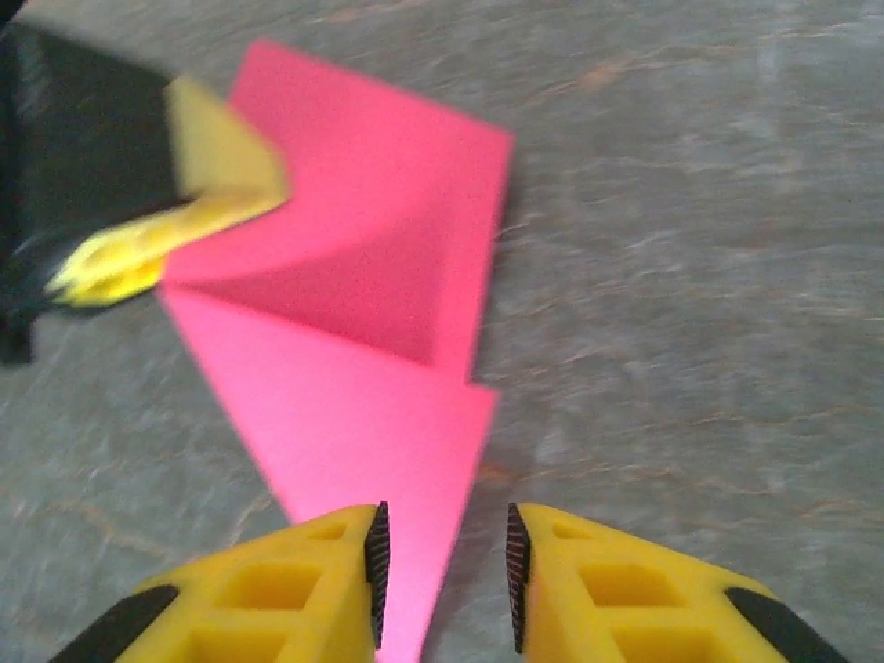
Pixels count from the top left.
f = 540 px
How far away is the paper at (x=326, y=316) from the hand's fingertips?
0.081 meters
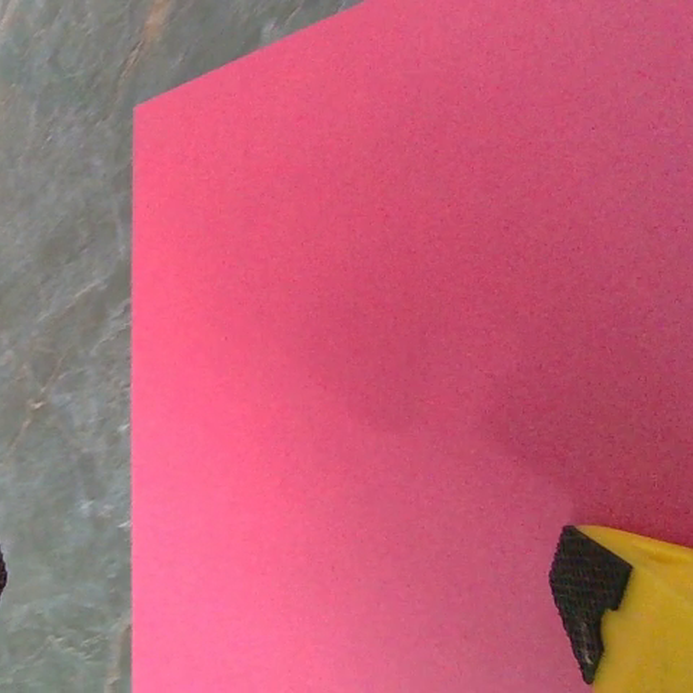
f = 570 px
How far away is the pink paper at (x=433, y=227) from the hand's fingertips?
0.068 meters
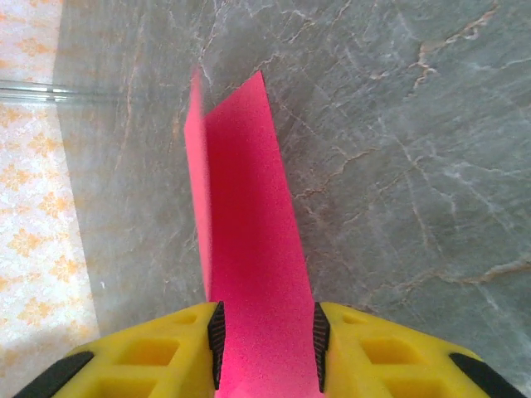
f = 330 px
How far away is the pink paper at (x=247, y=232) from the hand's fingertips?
0.099 meters
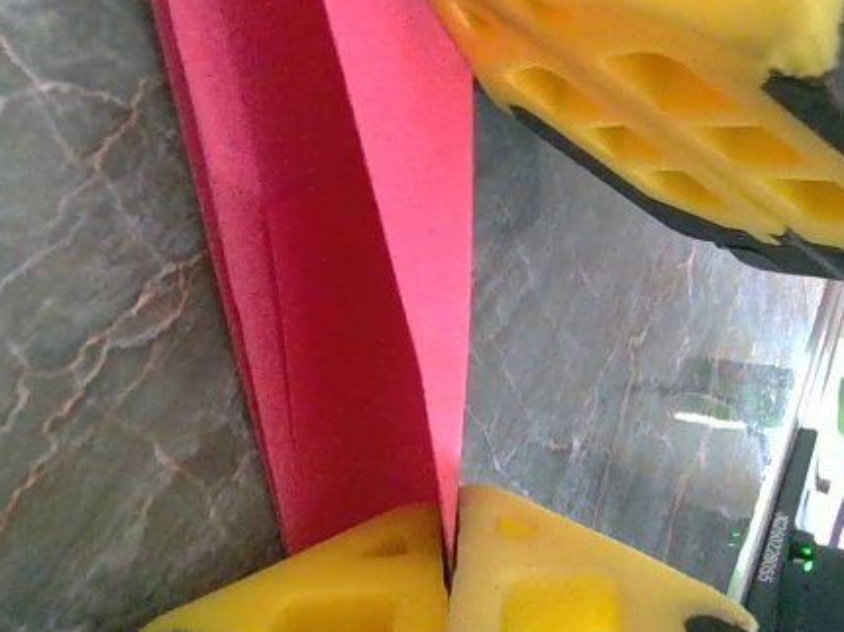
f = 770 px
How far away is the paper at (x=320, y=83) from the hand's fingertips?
0.056 meters
